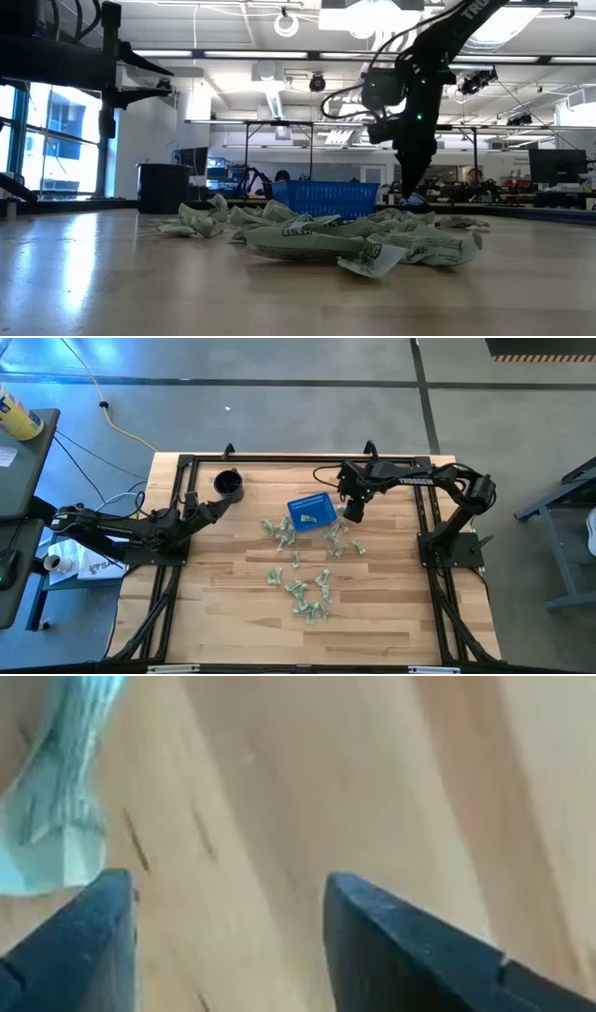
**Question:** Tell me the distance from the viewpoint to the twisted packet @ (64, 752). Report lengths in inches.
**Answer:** 5.0

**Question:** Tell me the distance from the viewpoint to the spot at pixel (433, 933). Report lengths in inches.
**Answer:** 3.5

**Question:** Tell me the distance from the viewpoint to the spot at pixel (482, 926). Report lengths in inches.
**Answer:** 6.6

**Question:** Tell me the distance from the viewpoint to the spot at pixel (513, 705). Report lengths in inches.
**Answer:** 6.2

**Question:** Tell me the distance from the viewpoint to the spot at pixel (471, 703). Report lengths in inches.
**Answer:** 6.1

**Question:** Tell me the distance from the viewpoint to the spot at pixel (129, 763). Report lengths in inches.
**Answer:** 5.5

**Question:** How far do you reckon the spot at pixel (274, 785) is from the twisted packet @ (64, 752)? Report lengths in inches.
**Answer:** 1.7

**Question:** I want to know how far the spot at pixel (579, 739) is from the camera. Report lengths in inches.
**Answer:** 6.4

